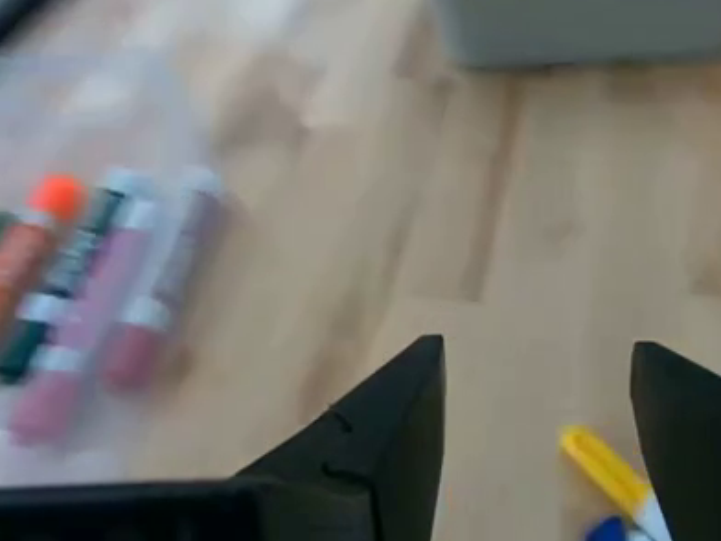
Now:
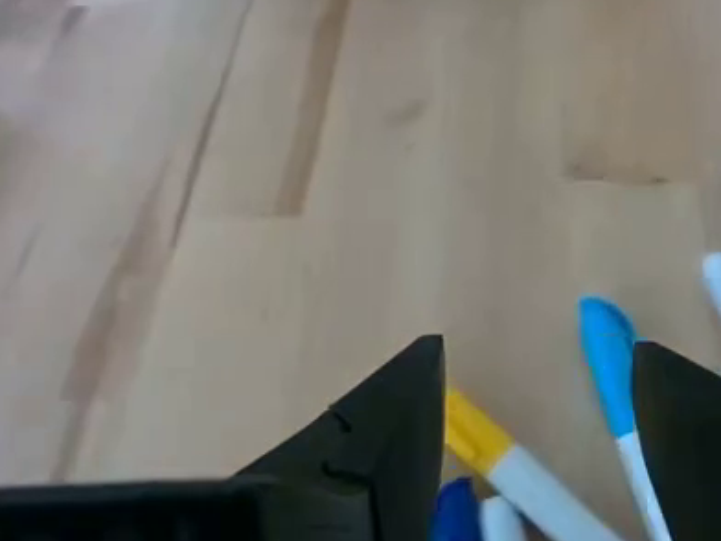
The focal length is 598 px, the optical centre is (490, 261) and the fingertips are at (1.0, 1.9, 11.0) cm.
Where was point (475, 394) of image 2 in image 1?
[619, 452]
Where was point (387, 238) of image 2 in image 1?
[547, 326]
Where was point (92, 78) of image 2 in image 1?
[315, 184]
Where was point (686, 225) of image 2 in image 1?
out of view
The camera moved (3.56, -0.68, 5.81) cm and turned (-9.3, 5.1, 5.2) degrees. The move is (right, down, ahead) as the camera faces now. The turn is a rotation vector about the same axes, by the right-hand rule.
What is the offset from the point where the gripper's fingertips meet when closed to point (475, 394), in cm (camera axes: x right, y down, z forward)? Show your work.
Match in image 1: (619, 452)
Lens distortion: small
Without the rotation = (619, 452) rotated by (9.3, -5.1, -5.2) degrees = (572, 338)
Parallax in x = 572 - 475 = 97 px
Pixels from centre = 572 - 490 = 82 px
Depth = (focal length * move right - pixels from centre * move ahead) / parallax = (598 * 3.56 - 82 * 5.81) / 97 = (2128.88 - 476.42) / 97 = 1652.46 / 97 = 17.0 cm
Right of the camera = (x - centre x) * depth / focal length = (475 - 490) * 17.0 / 598 = -0.4 cm
Down from the camera = (y - centre y) * depth / focal length = (394 - 261) * 17.0 / 598 = 3.8 cm
Offset = (right, down, depth) - fingertips = (-0.4, 3.8, 17.0) - (1.0, 1.9, 11.0) = (-1.4, 1.9, 6.0) cm
Would the fingertips close on that exact spot? no
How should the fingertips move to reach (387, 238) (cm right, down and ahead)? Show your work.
Match in image 1: (547, 326)
Lens distortion: small
Without the rotation = (547, 326) rotated by (9.3, -5.1, -5.2) degrees = (495, 226)
Parallax in x = 495 - 387 = 108 px
Pixels from centre = 495 - 490 = 5 px
Depth = (focal length * move right - pixels from centre * move ahead) / parallax = (598 * 3.56 - 5 * 5.81) / 108 = (2128.88 - 29.05) / 108 = 2099.83 / 108 = 19.4 cm
Right of the camera = (x - centre x) * depth / focal length = (387 - 490) * 19.4 / 598 = -3.3 cm
Down from the camera = (y - centre y) * depth / focal length = (238 - 261) * 19.4 / 598 = -0.7 cm
Offset = (right, down, depth) - fingertips = (-3.3, -0.7, 19.4) - (1.0, 1.9, 11.0) = (-4.3, -2.6, 8.4) cm
Would the fingertips close on that exact spot? no
